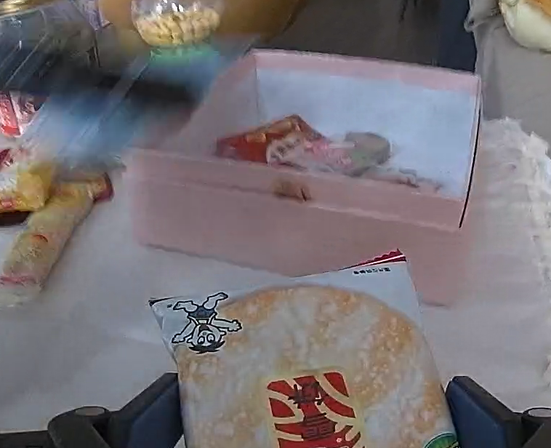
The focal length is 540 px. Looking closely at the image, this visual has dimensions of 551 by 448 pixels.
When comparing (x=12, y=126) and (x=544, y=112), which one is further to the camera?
(x=544, y=112)

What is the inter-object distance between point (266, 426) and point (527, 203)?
1.049 ft

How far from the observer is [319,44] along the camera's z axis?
2488mm

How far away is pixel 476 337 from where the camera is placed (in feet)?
0.869

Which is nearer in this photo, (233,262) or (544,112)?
(233,262)

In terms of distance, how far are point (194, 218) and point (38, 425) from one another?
5.80 inches

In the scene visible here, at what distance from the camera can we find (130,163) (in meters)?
0.314

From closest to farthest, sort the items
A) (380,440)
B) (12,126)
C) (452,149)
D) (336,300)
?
(380,440) < (336,300) < (452,149) < (12,126)

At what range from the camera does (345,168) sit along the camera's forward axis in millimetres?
407

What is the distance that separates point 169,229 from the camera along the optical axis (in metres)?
0.330

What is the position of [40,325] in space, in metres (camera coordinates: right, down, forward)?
(-0.136, 0.056, 0.289)

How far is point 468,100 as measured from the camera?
0.409 m

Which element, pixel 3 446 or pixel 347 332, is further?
pixel 347 332

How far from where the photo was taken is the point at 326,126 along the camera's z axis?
46.4cm

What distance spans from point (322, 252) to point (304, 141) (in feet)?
0.507

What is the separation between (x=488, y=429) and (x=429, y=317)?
0.616 feet

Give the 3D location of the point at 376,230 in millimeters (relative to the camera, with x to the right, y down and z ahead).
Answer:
(52, 3, 276)

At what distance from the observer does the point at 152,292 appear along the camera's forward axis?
309mm

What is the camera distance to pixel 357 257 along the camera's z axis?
0.288m

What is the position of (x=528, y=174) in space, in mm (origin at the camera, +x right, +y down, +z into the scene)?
(198, -41, 396)

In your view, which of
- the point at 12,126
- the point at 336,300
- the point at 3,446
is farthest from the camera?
the point at 12,126

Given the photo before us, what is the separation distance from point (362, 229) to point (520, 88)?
2.255 ft

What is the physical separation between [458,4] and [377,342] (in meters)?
1.597
